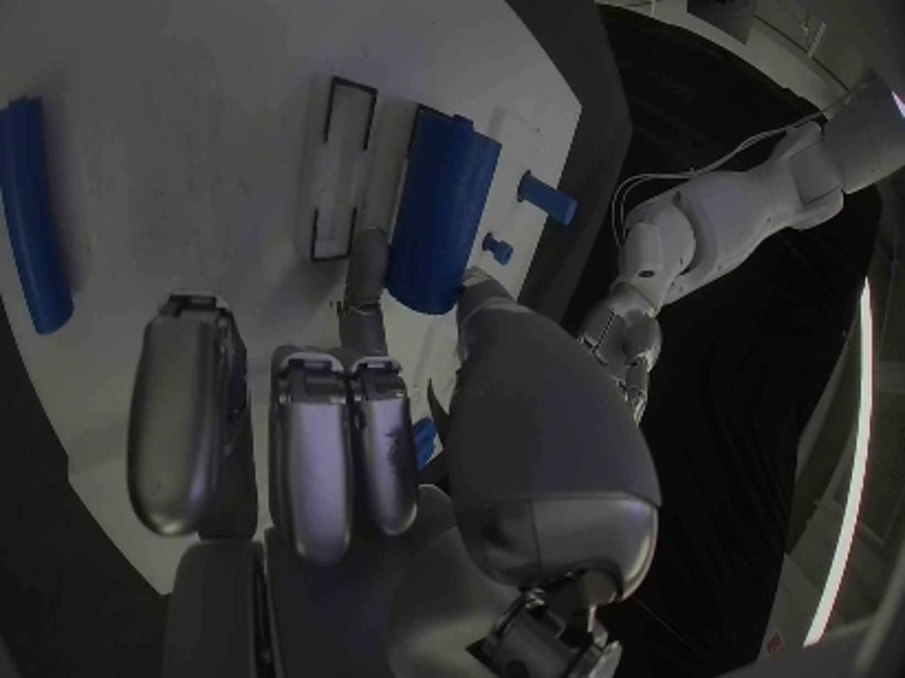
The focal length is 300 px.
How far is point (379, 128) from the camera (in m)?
0.104
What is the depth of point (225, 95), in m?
0.071
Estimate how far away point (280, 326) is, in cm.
12.6
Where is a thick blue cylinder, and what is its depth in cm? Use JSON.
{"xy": [450, 166], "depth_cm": 9.6}
